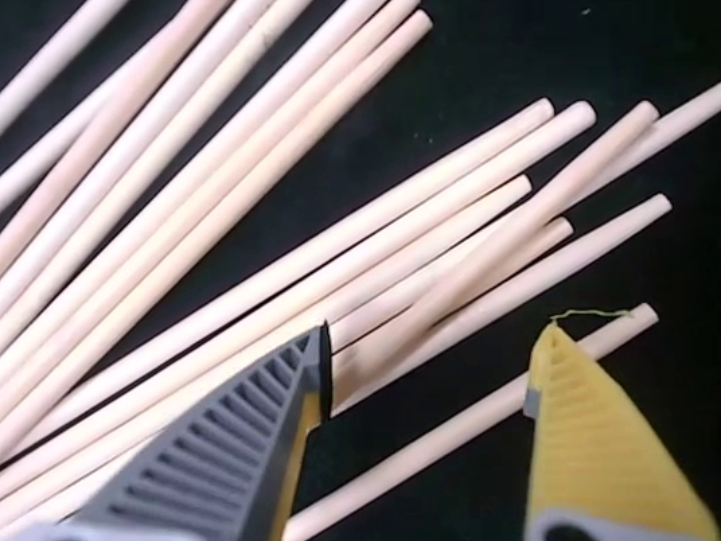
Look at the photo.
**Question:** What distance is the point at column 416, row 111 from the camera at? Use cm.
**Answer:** 13.0

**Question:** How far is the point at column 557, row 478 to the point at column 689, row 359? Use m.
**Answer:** 0.056

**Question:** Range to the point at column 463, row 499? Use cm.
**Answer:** 13.6

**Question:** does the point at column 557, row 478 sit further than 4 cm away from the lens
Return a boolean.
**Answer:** true

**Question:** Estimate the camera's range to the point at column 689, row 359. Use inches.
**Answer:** 5.1

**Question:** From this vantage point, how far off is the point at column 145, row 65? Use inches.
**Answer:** 5.3

